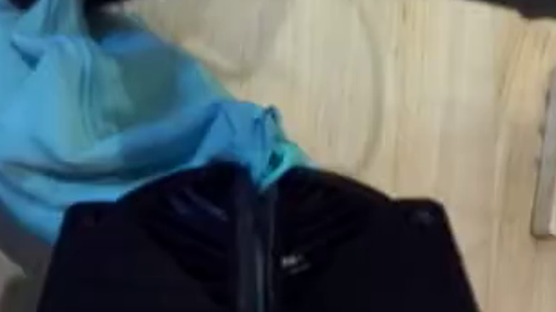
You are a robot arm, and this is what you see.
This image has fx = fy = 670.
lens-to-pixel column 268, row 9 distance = 38.6 cm
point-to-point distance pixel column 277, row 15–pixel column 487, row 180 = 17.9 cm
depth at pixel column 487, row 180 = 44.5 cm
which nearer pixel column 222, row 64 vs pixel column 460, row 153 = pixel column 222, row 64
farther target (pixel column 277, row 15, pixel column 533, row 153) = pixel column 533, row 153
